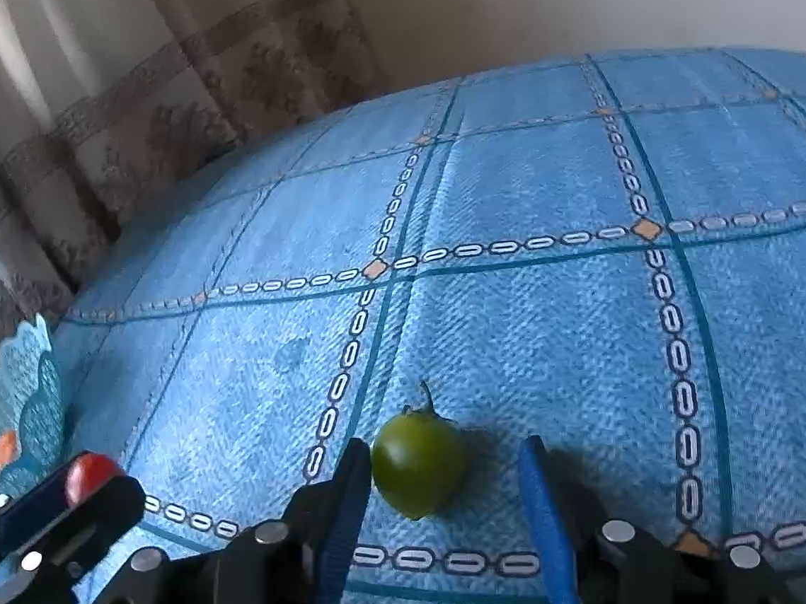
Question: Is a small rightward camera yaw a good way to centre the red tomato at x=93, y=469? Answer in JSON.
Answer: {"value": "no"}

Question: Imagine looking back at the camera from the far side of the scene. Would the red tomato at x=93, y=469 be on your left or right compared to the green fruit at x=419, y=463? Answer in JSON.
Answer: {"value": "right"}

